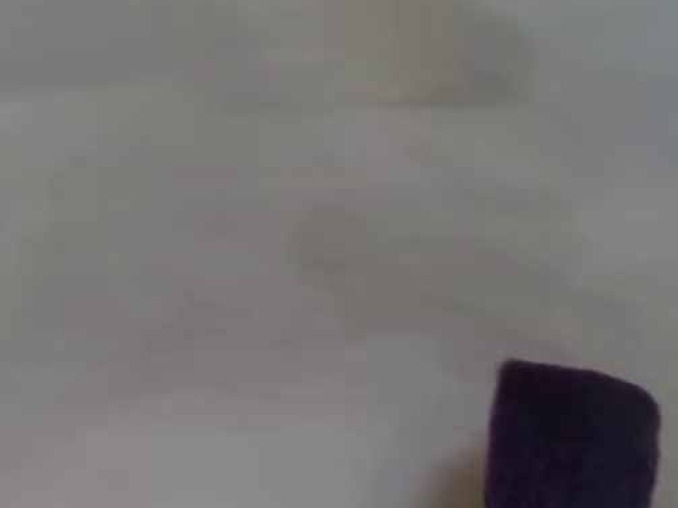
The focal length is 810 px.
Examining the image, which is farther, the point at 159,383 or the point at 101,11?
the point at 101,11

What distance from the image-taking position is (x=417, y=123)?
0.33 m

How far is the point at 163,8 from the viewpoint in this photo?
35.8 centimetres

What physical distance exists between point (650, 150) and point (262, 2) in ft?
0.59

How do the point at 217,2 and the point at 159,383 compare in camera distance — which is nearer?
the point at 159,383

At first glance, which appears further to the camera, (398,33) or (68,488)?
(398,33)

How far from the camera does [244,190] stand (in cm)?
30.6

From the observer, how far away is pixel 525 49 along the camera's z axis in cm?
35.3

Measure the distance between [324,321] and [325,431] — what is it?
3.9 cm

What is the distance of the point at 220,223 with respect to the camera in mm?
298

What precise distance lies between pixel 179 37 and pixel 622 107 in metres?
0.19

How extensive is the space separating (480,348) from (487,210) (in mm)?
57

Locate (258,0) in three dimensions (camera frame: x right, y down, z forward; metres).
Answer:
(-0.036, -0.113, 0.364)

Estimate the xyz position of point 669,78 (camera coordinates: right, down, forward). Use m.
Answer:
(0.143, -0.076, 0.348)

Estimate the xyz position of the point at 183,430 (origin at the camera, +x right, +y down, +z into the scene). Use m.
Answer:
(-0.047, 0.054, 0.255)

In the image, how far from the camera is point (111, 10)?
1.167 ft

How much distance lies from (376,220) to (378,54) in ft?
0.28

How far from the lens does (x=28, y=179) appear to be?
0.30m

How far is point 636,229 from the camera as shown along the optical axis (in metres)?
0.30

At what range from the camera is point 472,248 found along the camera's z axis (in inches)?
11.63

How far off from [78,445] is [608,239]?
0.642ft
